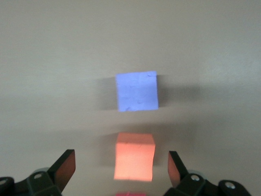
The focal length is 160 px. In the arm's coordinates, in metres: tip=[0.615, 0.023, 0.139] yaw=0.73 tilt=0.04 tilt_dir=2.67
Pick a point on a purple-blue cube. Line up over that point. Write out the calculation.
Purple-blue cube: at (137, 91)
Going straight down, the gripper lands at: (127, 128)
Error right in the image ≈ 0.019 m
Error up in the image ≈ 0.071 m
Image right, in the arm's axes = (cos(yaw), sin(yaw)) = (cos(0.73), sin(0.73)) = (0.745, 0.667)
Image up, in the arm's axes = (-sin(yaw), cos(yaw)) = (-0.667, 0.745)
Move = error right · image right + error up · image up = 0.019 · (0.745, 0.667) + 0.071 · (-0.667, 0.745) = (-0.033, 0.066) m
Target = tip + move = (0.615, 0.023) + (-0.033, 0.066) = (0.582, 0.089) m
Distance to move = √((-0.033)² + 0.066²) = 0.074 m
Lined up before the move (within 0.02 m)? 0.074 ≥ 0.02, so no
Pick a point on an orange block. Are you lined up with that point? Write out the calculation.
Orange block: at (134, 156)
Going straight down, the gripper lands at: (127, 128)
Error right in the image ≈ 0.012 m
Error up in the image ≈ -0.033 m
Image right, in the arm's axes = (cos(yaw), sin(yaw)) = (cos(0.73), sin(0.73)) = (0.745, 0.667)
Image up, in the arm's axes = (-sin(yaw), cos(yaw)) = (-0.667, 0.745)
Move = error right · image right + error up · image up = 0.012 · (0.745, 0.667) + (-0.033) · (-0.667, 0.745) = (0.031, -0.017) m
Target = tip + move = (0.615, 0.023) + (0.031, -0.017) = (0.646, 0.006) m
Distance to move = √(0.031² + (-0.017)²) = 0.035 m
Lined up (within 0.02 m)? 0.035 ≥ 0.02, so no
